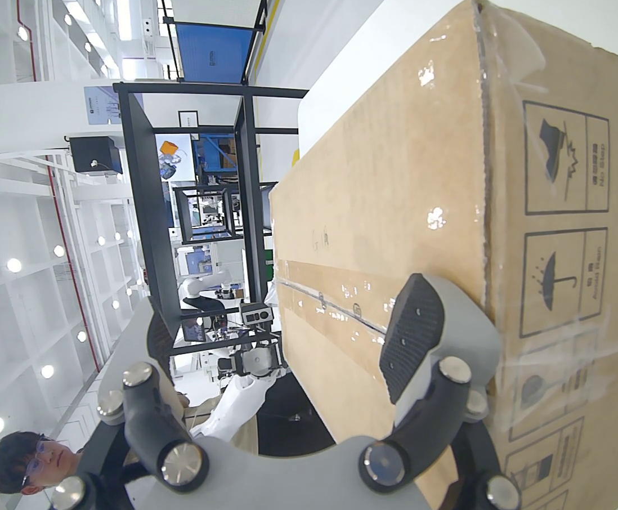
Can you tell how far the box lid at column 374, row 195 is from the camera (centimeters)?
13.4cm
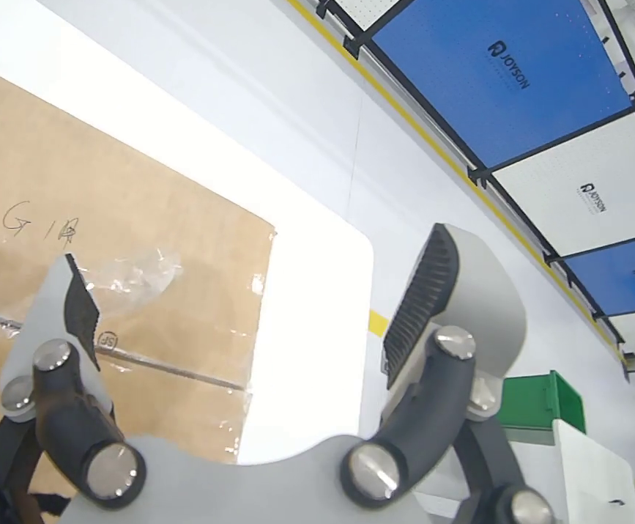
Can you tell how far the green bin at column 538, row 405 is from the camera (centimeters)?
157.2cm
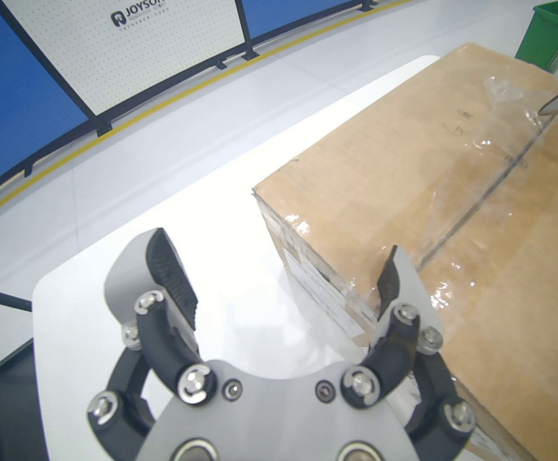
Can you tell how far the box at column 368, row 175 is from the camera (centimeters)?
16.0cm
